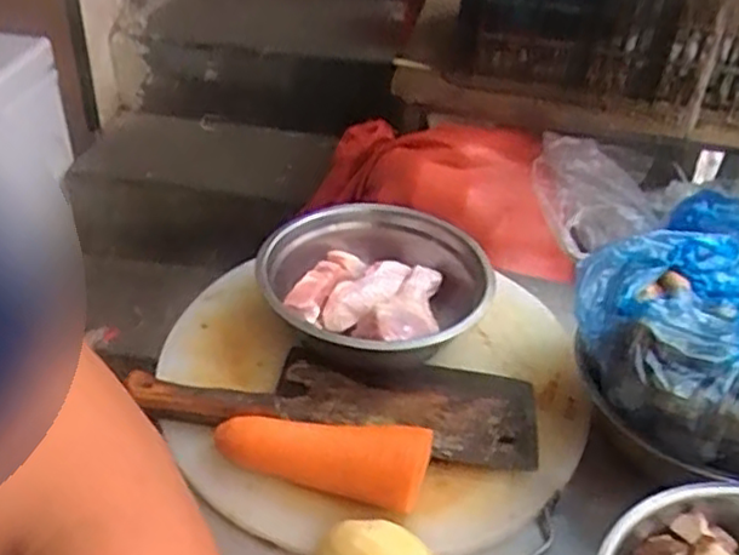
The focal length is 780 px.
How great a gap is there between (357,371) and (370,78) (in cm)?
77.6

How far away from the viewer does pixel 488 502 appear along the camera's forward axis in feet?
1.93

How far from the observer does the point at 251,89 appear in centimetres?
158.8

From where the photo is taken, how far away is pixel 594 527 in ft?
1.95

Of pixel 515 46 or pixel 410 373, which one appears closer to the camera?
pixel 410 373

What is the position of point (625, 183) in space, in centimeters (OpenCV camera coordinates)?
(34.2, -12.5, 104.3)

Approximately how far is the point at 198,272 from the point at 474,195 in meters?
0.63

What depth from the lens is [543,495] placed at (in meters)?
0.59

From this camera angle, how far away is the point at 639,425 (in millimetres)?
563

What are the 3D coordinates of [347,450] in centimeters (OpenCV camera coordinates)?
(-1.6, 12.4, 55.9)

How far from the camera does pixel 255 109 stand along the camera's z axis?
1598 mm

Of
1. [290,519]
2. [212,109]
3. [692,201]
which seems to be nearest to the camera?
[290,519]

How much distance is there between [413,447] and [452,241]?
0.26 meters

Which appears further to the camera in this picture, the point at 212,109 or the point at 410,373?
the point at 212,109

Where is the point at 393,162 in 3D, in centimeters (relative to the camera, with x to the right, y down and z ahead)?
(3.4, -16.7, 113.9)

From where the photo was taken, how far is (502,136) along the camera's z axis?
114.0 cm

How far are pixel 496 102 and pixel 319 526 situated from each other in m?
0.80

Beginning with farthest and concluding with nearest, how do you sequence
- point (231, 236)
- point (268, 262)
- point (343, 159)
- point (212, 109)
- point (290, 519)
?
1. point (212, 109)
2. point (231, 236)
3. point (343, 159)
4. point (268, 262)
5. point (290, 519)

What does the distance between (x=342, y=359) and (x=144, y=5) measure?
3.844ft

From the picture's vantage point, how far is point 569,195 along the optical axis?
101.0 centimetres

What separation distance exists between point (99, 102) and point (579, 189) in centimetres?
101.4

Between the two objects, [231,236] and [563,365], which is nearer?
[563,365]

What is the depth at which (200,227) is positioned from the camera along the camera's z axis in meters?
1.46
